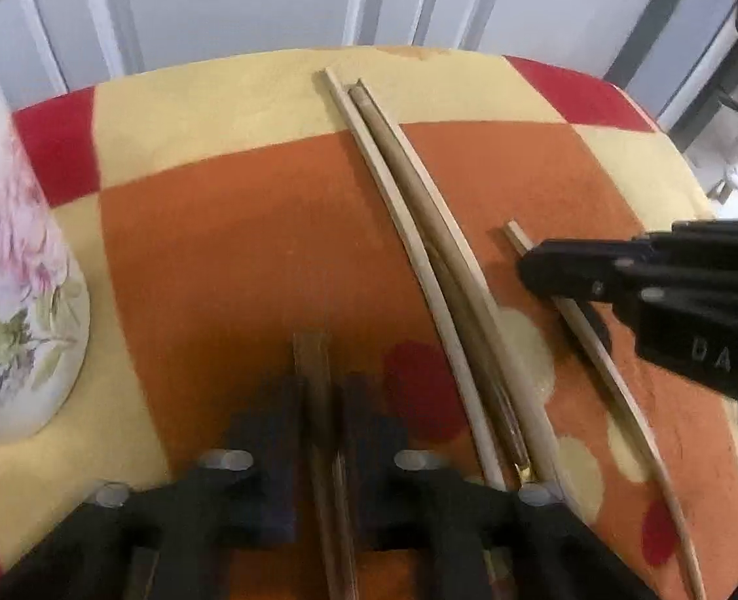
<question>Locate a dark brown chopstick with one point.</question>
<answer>[325, 452]</answer>
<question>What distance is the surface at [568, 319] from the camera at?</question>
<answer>0.157 m</answer>
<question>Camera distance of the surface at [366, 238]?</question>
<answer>0.154 m</answer>
